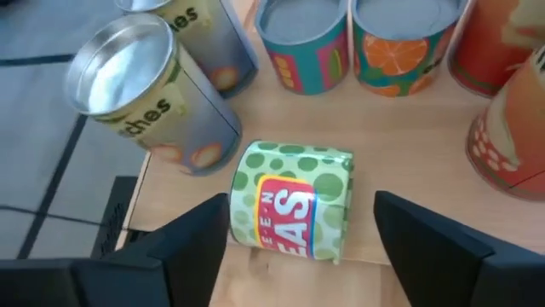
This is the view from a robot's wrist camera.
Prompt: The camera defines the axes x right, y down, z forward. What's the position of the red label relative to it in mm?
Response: (9, 23, 138)

